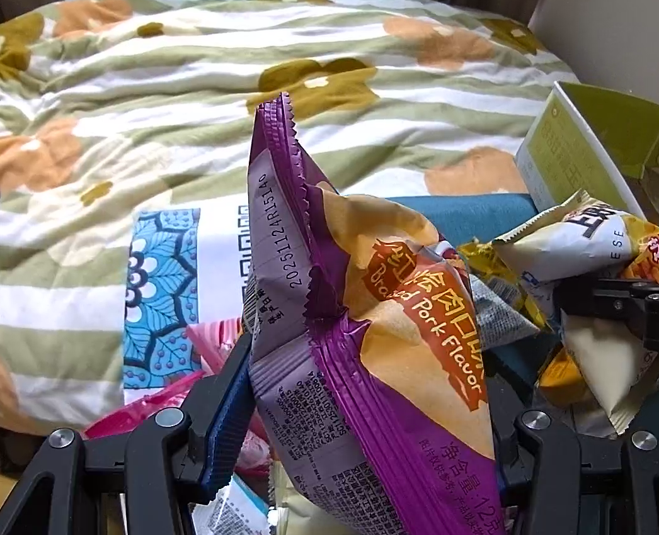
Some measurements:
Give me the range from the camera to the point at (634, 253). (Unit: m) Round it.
0.13

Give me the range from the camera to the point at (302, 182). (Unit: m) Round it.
0.08

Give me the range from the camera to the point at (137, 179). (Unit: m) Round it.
0.56

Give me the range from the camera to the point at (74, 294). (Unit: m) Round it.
0.47

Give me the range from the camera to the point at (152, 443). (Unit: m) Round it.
0.07

